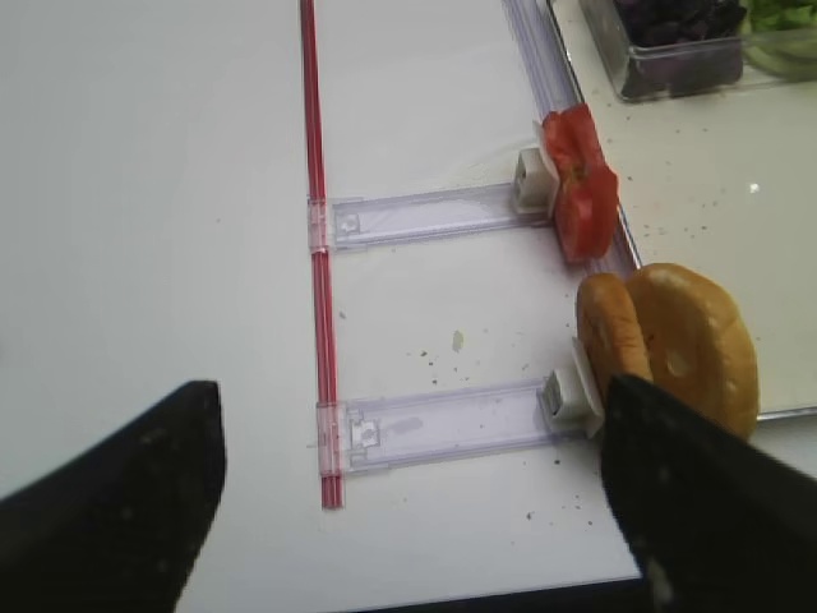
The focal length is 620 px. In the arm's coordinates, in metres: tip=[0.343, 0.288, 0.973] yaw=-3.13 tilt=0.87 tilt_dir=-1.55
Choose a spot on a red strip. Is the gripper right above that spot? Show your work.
Red strip: at (322, 280)
Where the gripper would land: (416, 542)
Offset right in the picture: about -0.056 m
Offset up in the picture: about 0.150 m
Picture right, in the arm's axes = (cos(yaw), sin(yaw)) = (cos(-3.13), sin(-3.13)) = (-1.000, -0.012)
Picture up, in the arm's axes = (-sin(yaw), cos(yaw)) = (0.012, -1.000)
Move = offset right * picture right + offset up * picture up = -0.056 * (-1.000, -0.012) + 0.150 * (0.012, -1.000) = (0.058, -0.149) m
New position = tip + move = (0.343, 0.288) + (0.058, -0.149) = (0.401, 0.139) m
Distance to move = sqrt(0.058^2 + (-0.149)^2) = 0.160 m
Lined up (within 0.02 m)? 0.160 >= 0.02, so no
